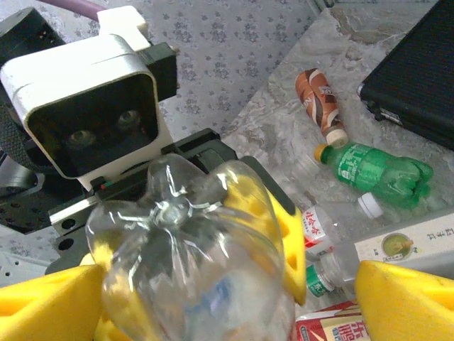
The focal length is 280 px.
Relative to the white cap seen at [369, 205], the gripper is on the left.
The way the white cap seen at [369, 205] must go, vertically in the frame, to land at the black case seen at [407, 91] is up.
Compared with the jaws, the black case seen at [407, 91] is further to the right in the image.
